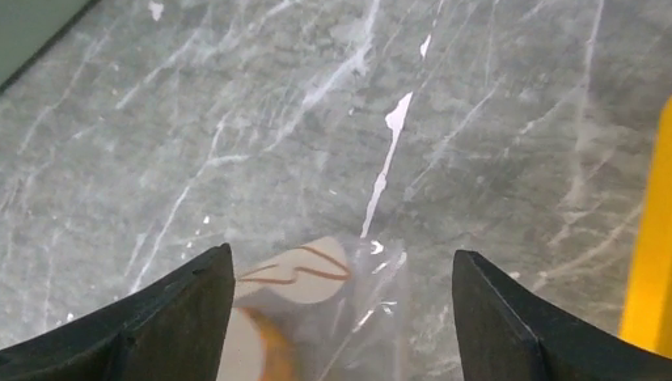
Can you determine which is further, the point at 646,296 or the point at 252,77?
the point at 252,77

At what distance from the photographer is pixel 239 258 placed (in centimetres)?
34.0

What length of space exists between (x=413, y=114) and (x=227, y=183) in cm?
12.2

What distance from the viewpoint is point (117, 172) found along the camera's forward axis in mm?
383

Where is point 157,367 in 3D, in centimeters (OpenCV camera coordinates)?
(-3.0, 3.0, 9.7)

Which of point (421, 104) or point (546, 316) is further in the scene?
point (421, 104)

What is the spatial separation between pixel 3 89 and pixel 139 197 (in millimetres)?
156

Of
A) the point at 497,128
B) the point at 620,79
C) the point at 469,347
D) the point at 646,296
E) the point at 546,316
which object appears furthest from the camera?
the point at 497,128

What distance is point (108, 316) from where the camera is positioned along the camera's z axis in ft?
0.322

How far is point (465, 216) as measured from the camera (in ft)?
0.905

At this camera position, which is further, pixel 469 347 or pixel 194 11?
pixel 194 11

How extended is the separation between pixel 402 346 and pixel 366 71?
145 millimetres

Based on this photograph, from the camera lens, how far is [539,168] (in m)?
0.259

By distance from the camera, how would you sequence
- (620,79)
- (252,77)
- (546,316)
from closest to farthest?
(546,316) < (620,79) < (252,77)

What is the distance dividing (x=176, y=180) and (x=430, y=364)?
190mm

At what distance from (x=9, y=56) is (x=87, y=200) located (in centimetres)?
10.9

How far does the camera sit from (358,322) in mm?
299

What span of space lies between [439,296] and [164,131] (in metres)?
0.199

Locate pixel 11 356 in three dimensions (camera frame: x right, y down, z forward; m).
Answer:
(-0.045, 0.023, 0.081)

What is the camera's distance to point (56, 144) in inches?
16.10

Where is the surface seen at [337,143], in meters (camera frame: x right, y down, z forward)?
(0.001, -0.025, 0.307)

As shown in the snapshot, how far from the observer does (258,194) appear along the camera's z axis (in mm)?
332

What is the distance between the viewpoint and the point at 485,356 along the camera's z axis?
0.110 metres
